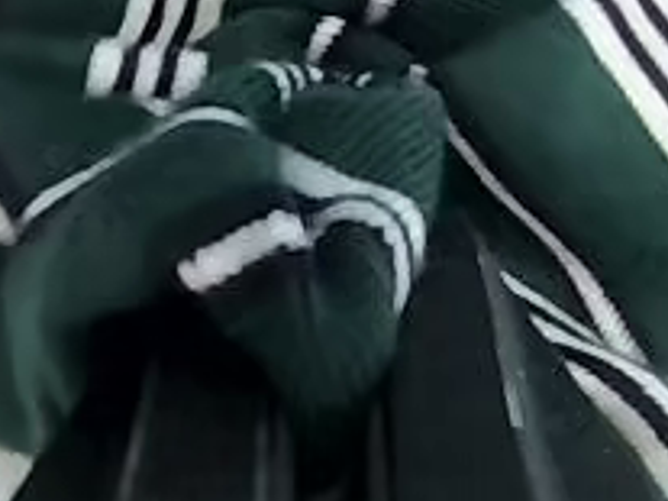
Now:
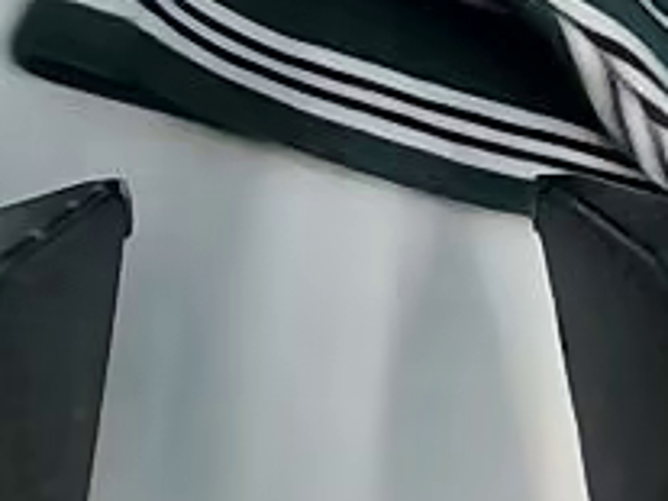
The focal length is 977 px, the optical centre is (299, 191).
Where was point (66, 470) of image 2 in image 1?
on the gripper
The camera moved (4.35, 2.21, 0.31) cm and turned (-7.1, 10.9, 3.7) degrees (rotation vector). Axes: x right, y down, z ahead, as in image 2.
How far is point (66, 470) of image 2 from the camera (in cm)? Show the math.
In image 1: it moves with the camera, so can't triangulate
Depth ~ 8.0 cm
